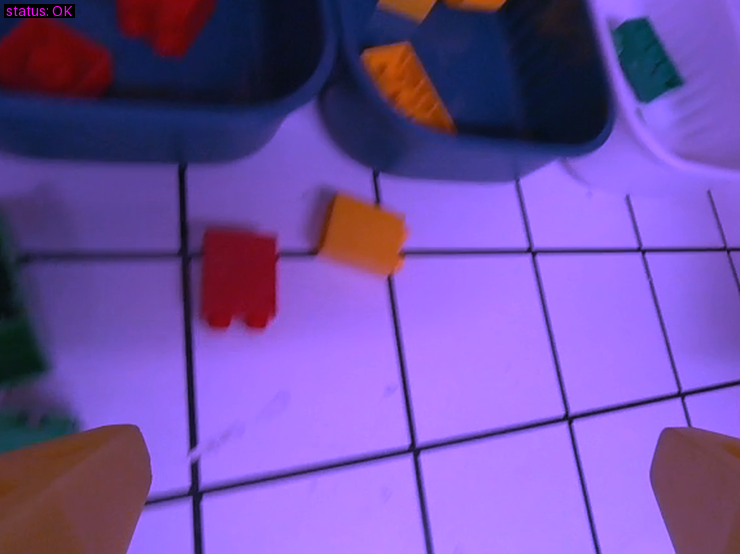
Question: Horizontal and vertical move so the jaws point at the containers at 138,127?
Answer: 9.5 centimeters left, then 3.5 centimeters up

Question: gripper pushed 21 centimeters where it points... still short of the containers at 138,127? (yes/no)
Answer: no

